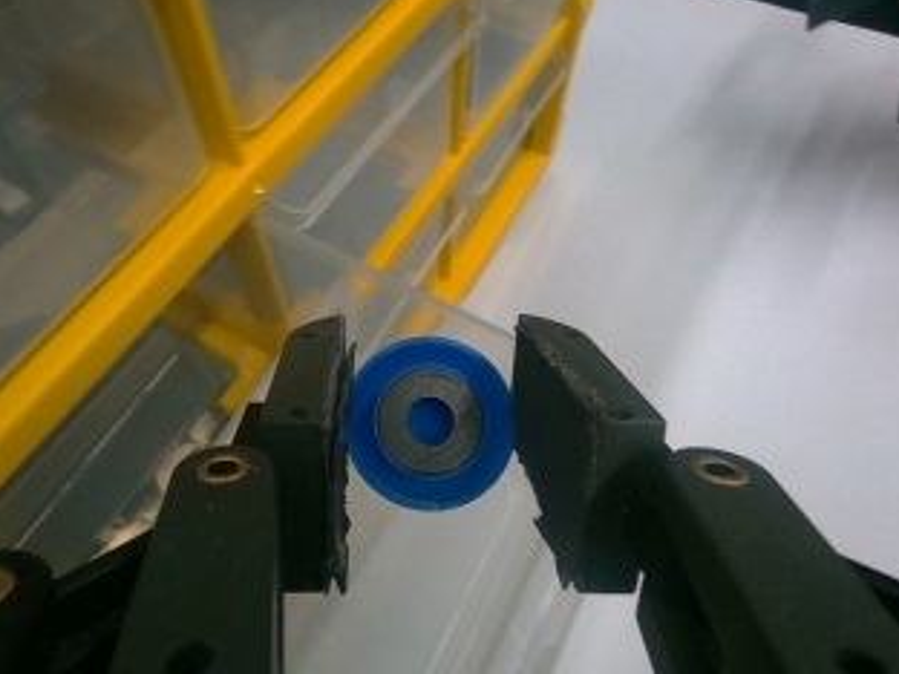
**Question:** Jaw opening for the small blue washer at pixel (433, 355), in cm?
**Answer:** 2.3 cm

